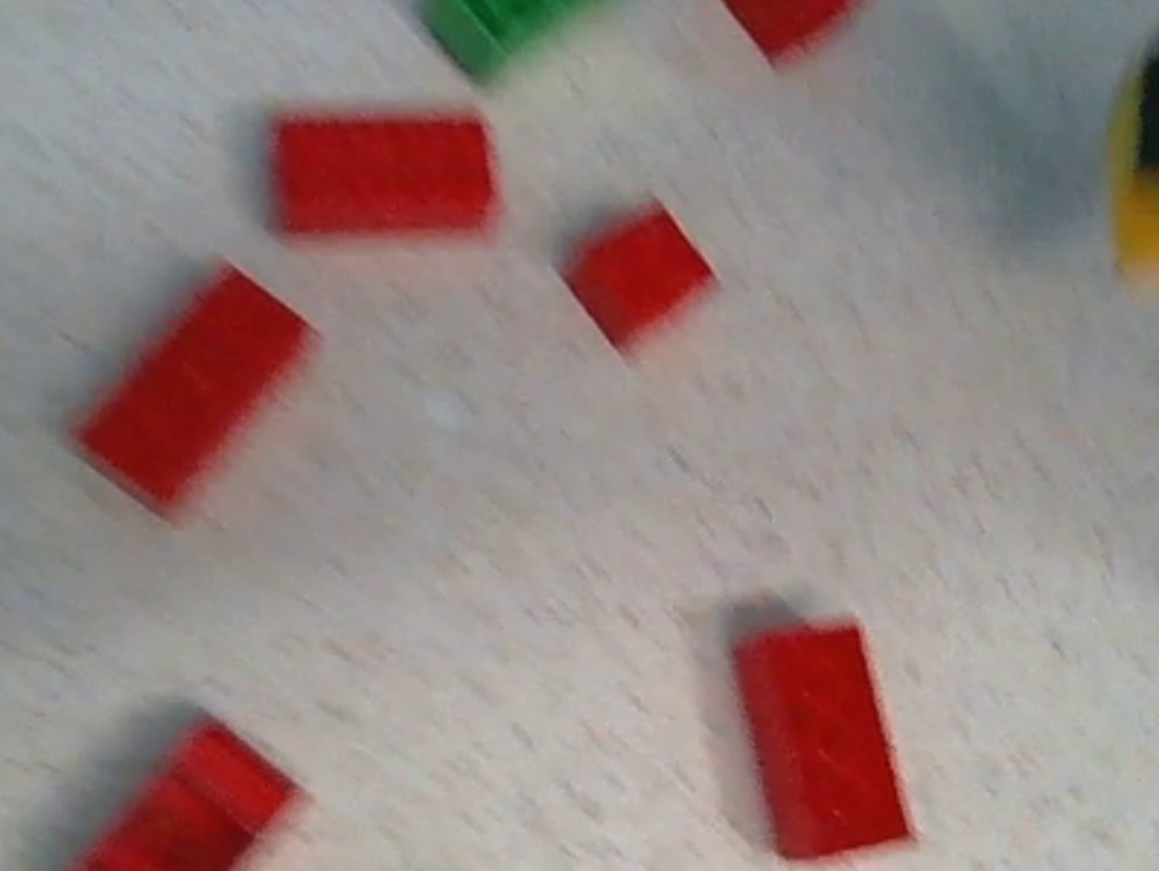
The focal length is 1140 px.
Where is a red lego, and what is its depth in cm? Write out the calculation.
Location: (805, 677)
Edges: (792, 631), (846, 851)
Size in pixels = √((846 − 792)² + (851 − 631)²) = 227 px
Physical size ≈ 6.1 cm
Depth = focal length × physical size / size in pixels = 1140 × 6.1 / 227 = 30.6 cm
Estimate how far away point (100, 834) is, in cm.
28.4
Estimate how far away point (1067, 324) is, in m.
0.39
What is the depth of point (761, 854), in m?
0.32
